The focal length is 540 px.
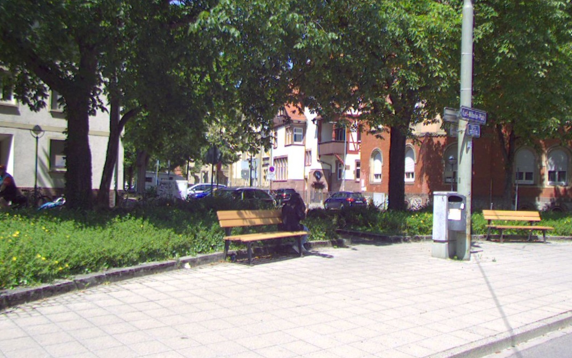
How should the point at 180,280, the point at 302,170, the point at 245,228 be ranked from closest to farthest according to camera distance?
the point at 180,280 < the point at 245,228 < the point at 302,170

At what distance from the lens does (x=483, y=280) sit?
8.59 meters

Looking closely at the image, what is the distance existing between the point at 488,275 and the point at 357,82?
5532mm

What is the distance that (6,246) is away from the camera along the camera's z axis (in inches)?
230

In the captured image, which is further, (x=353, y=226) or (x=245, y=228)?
(x=353, y=226)

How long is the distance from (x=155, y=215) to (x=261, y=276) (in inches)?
143

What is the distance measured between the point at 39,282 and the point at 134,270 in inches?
57.0

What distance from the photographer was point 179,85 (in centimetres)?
1572

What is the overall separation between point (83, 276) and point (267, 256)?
12.4 feet

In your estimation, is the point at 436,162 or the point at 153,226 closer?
the point at 153,226

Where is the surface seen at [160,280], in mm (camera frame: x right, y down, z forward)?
(-1648, 1275, 6924)

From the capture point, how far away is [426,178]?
120 ft

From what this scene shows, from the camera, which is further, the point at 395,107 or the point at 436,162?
the point at 436,162

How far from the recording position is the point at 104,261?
22.7 ft

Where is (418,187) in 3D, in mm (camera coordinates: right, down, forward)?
(9050, 561, 37376)

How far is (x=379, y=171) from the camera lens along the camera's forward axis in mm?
43190

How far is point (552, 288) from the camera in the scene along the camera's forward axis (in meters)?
8.20

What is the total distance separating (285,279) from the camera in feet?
24.6

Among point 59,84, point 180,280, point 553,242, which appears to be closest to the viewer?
point 180,280

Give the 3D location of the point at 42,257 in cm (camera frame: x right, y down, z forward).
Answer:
(-280, 87, 600)

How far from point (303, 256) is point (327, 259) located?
0.47 meters

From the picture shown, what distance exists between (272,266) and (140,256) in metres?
2.07

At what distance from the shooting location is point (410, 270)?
29.4 feet
